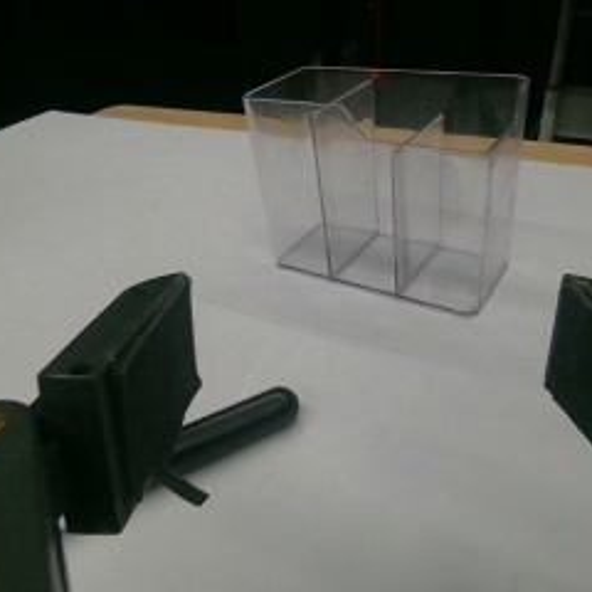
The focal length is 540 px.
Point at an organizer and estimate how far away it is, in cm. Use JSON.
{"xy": [386, 144], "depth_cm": 23.6}
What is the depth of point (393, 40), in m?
1.882
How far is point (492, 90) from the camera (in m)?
0.255
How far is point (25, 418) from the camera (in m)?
0.069
